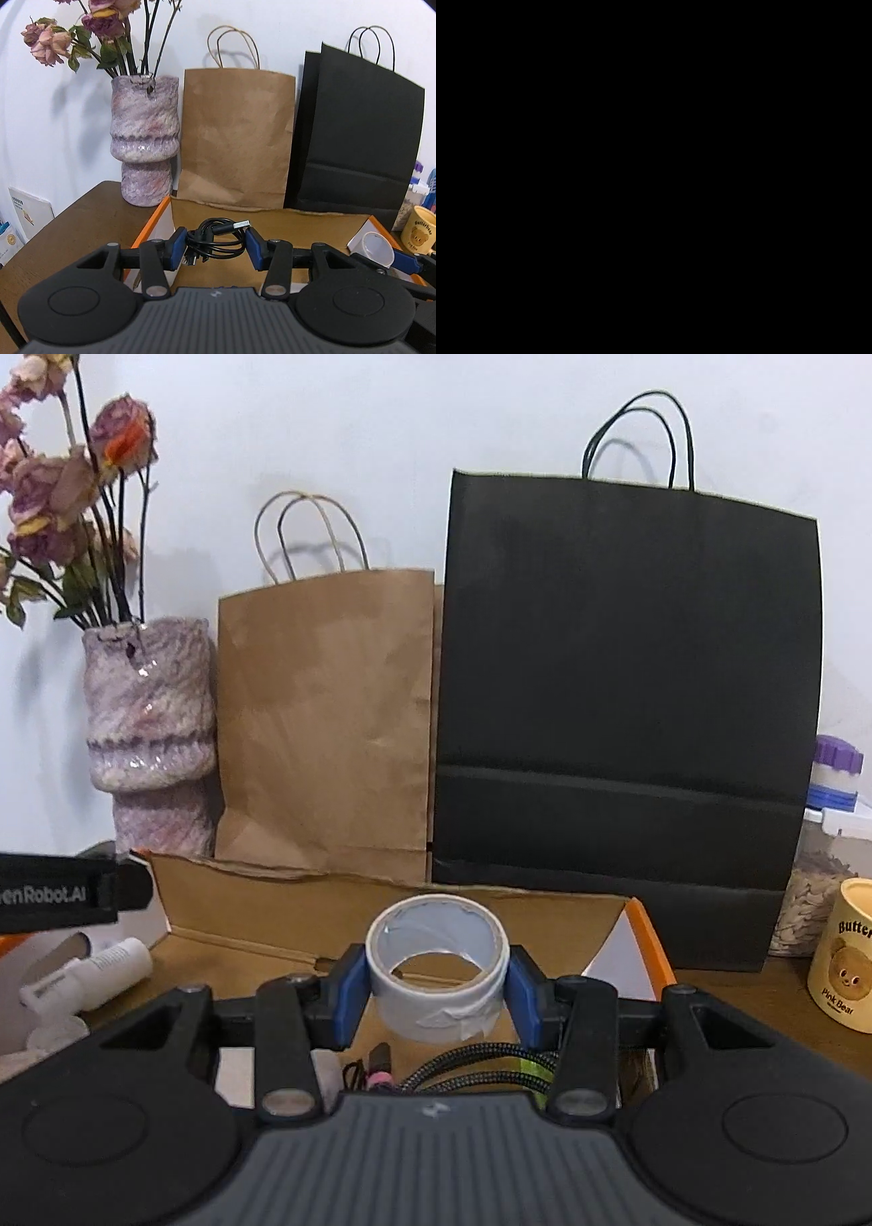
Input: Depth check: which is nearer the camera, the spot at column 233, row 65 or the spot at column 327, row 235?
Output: The spot at column 327, row 235
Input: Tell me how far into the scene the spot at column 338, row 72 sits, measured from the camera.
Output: 24.0 centimetres
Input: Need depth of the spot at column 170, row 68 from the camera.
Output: 36.8 centimetres
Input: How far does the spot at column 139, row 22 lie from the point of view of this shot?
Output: 32.6 centimetres
